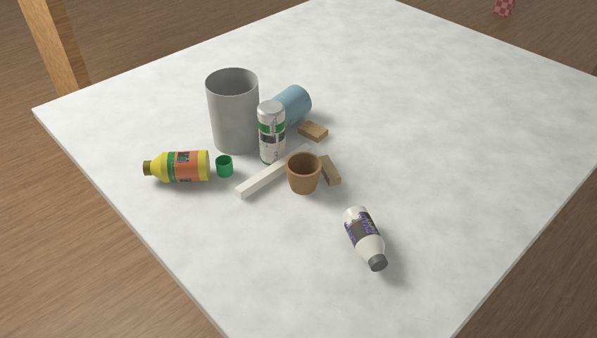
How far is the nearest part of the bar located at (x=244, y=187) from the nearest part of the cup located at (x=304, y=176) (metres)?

0.02 m

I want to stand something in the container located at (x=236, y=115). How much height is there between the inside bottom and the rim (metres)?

0.15 m

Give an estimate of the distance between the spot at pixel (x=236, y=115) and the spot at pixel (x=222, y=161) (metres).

0.10 m

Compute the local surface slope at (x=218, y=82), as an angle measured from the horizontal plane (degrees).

90 deg

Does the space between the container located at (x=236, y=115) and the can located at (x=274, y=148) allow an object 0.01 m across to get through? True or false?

true

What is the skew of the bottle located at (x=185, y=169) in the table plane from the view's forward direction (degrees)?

85 deg

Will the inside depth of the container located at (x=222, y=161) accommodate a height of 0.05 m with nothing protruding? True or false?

false

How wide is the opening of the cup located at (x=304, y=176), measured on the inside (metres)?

0.06 m

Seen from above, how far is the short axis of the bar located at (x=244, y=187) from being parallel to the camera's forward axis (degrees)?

44 deg

